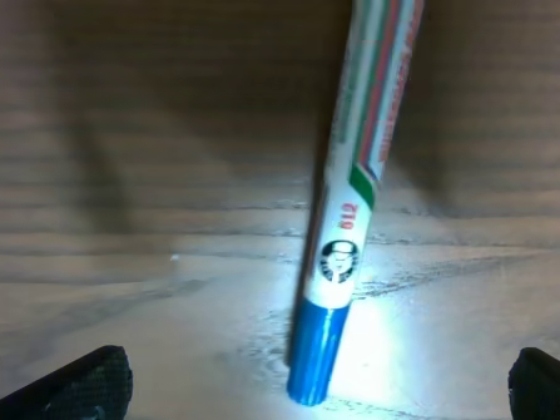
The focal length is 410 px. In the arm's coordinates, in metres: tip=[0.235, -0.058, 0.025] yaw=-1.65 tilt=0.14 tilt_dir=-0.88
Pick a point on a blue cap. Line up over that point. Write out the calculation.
Blue cap: pixel (328, 329)
Where the gripper would land: (303, 310)
Offset right in the image ≈ 0.007 m
Offset up in the image ≈ -0.005 m
Image right, in the arm's axes = (cos(yaw), sin(yaw)) = (cos(-1.65), sin(-1.65)) = (-0.079, -0.997)
Image up, in the arm's axes = (-sin(yaw), cos(yaw)) = (0.997, -0.079)
Move = offset right * image right + offset up * image up = 0.007 * (-0.079, -0.997) + (-0.005) * (0.997, -0.079) = (-0.006, -0.007) m
Target = tip + move = (0.235, -0.058) + (-0.006, -0.007) = (0.229, -0.065) m
Distance to move = sqrt((-0.006)^2 + (-0.007)^2) = 0.009 m
Lined up before moving (within 0.02 m)? 0.009 < 0.02, so yes
